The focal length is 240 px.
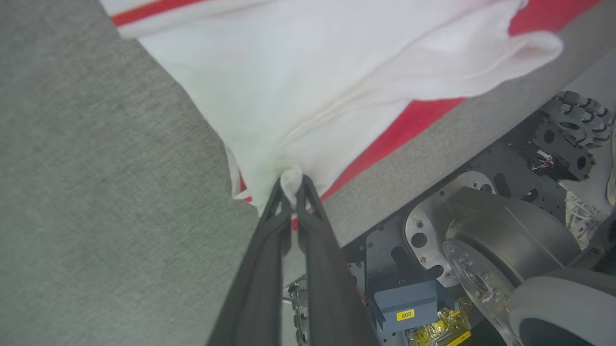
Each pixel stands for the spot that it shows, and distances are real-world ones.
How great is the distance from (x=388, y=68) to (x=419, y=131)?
49 mm

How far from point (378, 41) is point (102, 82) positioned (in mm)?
134

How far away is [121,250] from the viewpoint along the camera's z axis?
4.99 inches

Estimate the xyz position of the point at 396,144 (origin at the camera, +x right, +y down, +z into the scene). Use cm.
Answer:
(5.4, -1.3, 14.5)

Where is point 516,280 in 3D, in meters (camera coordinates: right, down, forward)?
(0.243, 0.136, 0.266)

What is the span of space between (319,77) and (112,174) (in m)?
0.12

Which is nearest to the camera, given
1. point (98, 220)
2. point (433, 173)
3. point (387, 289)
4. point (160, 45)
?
point (160, 45)

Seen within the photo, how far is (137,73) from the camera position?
0.359 feet

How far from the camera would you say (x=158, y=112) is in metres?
0.12

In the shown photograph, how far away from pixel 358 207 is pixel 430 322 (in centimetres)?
38.4

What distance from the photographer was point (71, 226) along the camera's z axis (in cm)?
11.8

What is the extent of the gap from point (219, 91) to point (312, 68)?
4.5 centimetres

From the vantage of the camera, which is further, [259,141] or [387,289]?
[387,289]

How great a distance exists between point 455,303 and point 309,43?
0.45m

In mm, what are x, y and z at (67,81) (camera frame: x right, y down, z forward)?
(-113, -40, 105)

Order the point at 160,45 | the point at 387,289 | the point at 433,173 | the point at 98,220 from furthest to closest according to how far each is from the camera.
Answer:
the point at 387,289, the point at 433,173, the point at 98,220, the point at 160,45

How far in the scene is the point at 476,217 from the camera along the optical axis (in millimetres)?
328

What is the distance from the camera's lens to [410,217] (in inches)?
15.49

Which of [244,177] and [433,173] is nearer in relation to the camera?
[244,177]

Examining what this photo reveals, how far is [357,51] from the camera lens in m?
0.12

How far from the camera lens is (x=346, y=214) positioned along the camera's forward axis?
0.519 feet

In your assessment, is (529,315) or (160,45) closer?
(160,45)

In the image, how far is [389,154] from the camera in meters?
0.15
